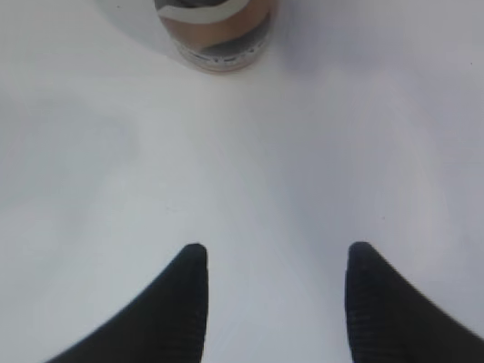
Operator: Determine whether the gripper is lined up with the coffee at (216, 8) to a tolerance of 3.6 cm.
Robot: Nope
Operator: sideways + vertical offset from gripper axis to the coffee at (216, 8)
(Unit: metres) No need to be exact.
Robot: Shift 0.02 m left and 0.06 m up.
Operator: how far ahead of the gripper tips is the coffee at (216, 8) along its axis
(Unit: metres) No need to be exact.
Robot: 0.08 m more.
